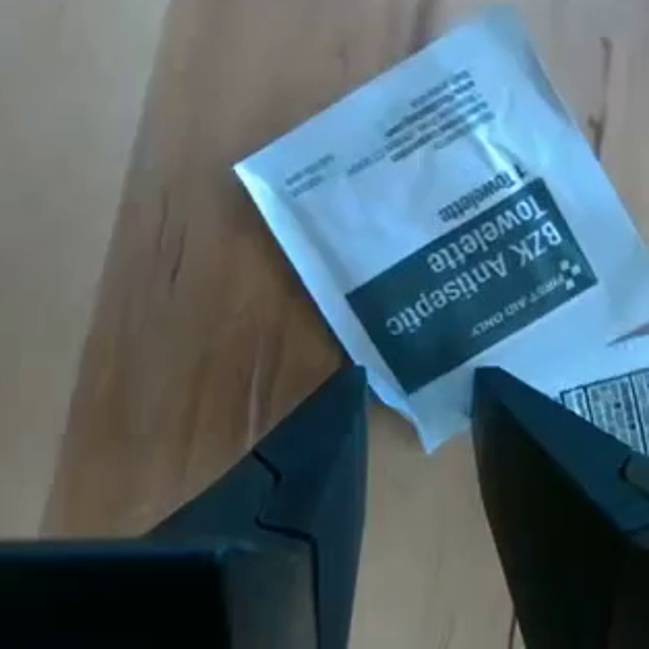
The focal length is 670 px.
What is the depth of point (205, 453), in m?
0.102
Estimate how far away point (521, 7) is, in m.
0.108
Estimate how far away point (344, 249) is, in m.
0.102
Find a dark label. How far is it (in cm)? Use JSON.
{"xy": [501, 269], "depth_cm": 10.3}
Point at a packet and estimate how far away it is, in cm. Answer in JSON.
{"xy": [437, 197], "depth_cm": 10.2}
